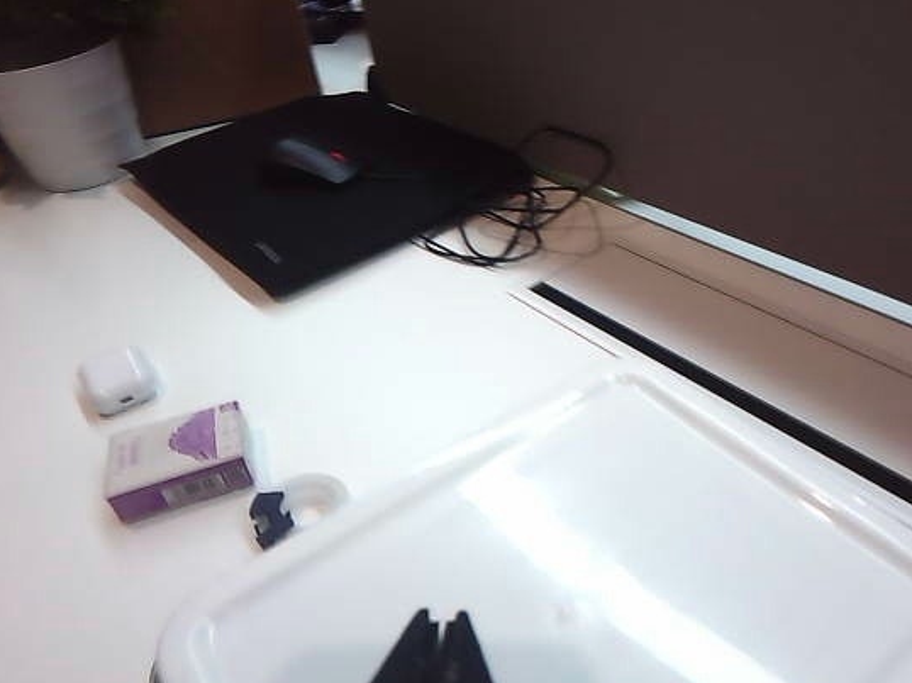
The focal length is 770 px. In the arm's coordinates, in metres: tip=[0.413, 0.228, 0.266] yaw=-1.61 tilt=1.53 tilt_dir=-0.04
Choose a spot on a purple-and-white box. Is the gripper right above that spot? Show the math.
Purple-and-white box: at (177, 463)
Spot straight below the gripper: below the picture
Error right in the picture ≈ -0.213 m
Error up in the picture ≈ 0.284 m
Picture right, in the arm's axes = (cos(yaw), sin(yaw)) = (cos(-1.61), sin(-1.61)) = (-0.039, -0.999)
Picture up, in the arm's axes = (-sin(yaw), cos(yaw)) = (0.999, -0.039)
Move = error right × picture right + error up × picture up = -0.213 × (-0.039, -0.999) + 0.284 × (0.999, -0.039) = (0.292, 0.202) m
Target = tip + move = (0.413, 0.228) + (0.292, 0.202) = (0.705, 0.430) m
Distance to move = √(0.292² + 0.202²) = 0.355 m
Lined up (within 0.02 m)? 0.355 ≥ 0.02, so no
